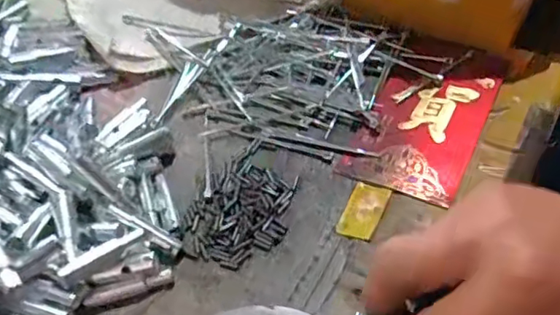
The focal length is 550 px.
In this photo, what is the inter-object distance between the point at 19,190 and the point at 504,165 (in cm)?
31.2

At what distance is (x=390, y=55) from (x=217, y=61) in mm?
142

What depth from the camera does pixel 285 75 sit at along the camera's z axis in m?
0.457

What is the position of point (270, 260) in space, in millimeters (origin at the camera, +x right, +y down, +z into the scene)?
(-4, 65, 352)

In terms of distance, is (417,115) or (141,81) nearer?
(417,115)

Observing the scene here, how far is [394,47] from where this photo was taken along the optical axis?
459mm

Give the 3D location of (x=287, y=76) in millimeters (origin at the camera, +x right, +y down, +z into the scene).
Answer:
(8, -66, 456)

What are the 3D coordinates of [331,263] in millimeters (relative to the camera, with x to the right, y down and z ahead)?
(33, 66, 343)

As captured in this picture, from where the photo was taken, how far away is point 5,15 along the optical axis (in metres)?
0.529

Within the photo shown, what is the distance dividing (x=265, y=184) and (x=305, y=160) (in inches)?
1.41

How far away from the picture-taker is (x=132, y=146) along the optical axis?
408 millimetres

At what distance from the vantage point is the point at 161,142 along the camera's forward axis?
0.411 meters

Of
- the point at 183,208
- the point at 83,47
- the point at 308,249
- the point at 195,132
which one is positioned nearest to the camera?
the point at 308,249

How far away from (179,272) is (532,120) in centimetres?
27.0

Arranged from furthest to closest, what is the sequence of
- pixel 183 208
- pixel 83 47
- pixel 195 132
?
pixel 83 47
pixel 195 132
pixel 183 208

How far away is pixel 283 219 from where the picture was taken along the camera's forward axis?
0.370 meters

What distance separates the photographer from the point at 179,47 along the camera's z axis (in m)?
0.490

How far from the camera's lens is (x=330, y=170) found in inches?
15.57

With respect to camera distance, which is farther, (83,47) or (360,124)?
(83,47)

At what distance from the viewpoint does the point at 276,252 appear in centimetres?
35.6

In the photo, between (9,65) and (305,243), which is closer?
(305,243)

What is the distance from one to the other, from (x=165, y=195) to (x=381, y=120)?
0.162 meters

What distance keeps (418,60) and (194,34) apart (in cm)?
19.4
